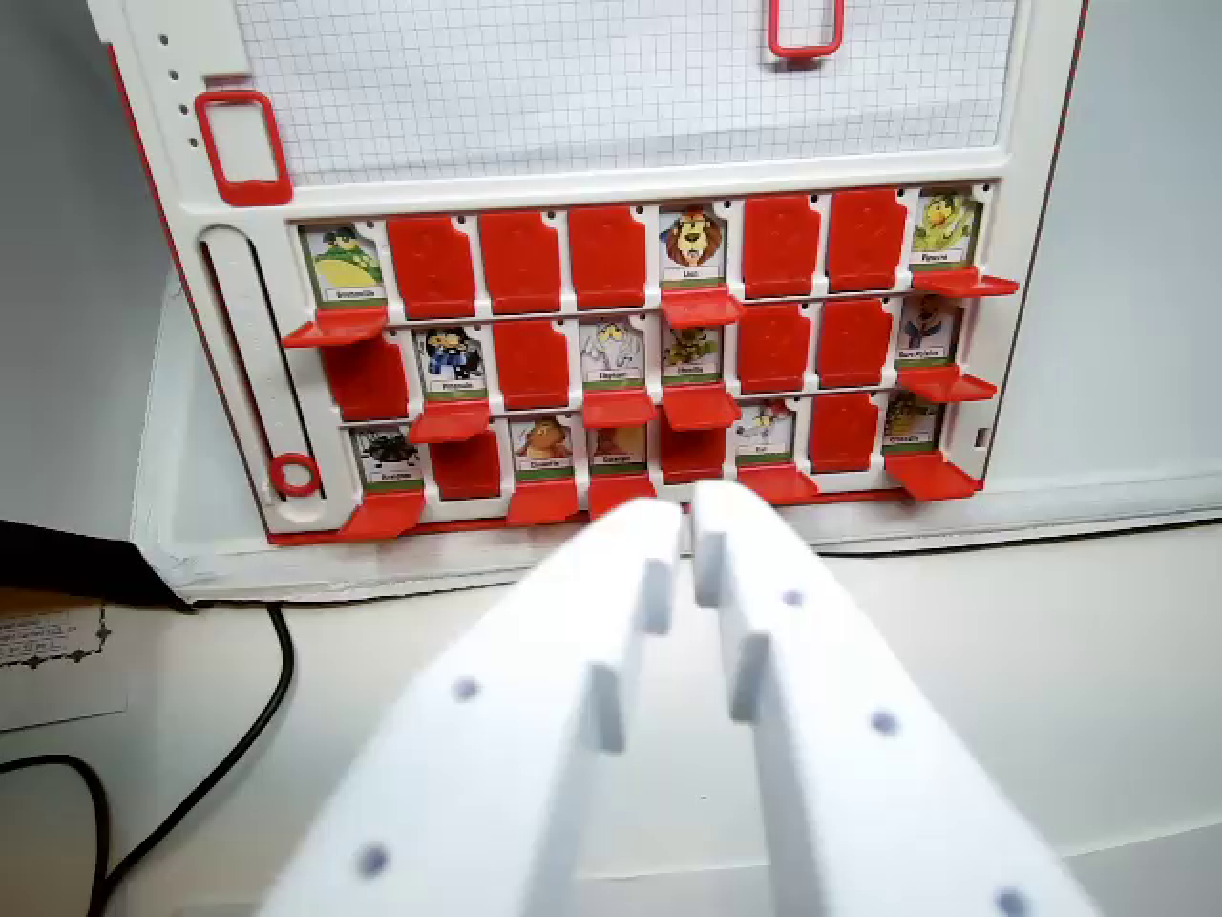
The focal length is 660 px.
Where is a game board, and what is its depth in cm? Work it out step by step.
Position in the image: (631, 115)
Edge pixels: (180, 275), (1030, 275)
Size in the image = 1030 - 180 = 850 px
Real size ~ 30.9 cm
Distance = focal length * real size / size in the image = 660 * 30.9 / 850 = 24.0 cm
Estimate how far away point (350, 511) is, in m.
0.28
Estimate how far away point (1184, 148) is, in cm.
32.3
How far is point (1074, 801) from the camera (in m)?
0.27
